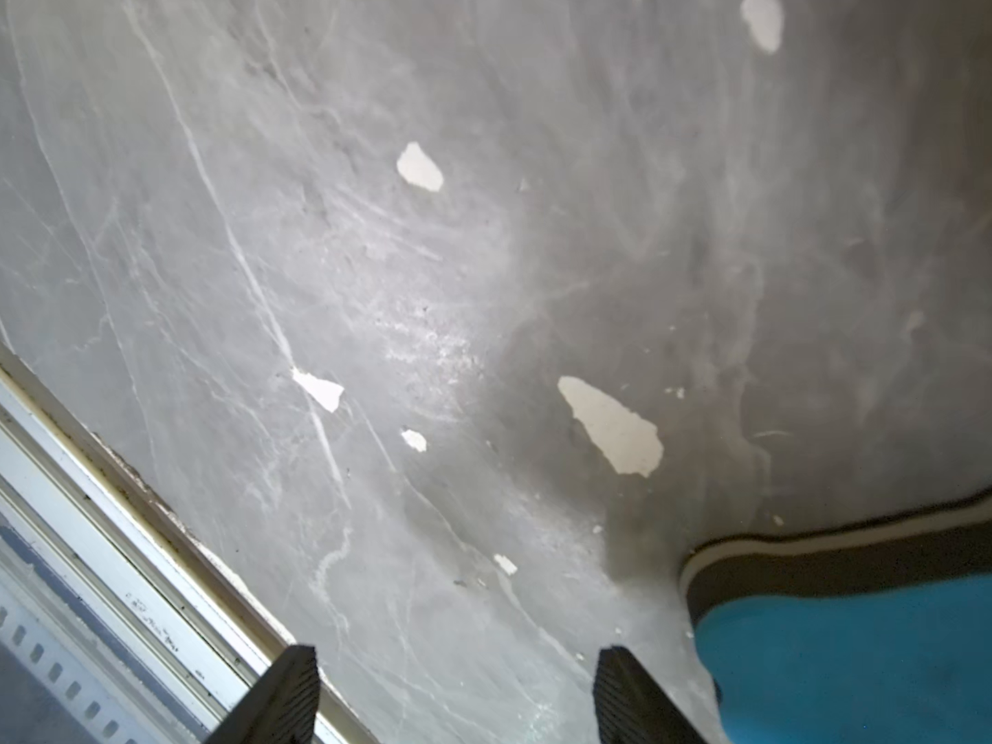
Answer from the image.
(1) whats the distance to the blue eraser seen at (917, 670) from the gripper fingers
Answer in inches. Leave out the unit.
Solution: 3.0
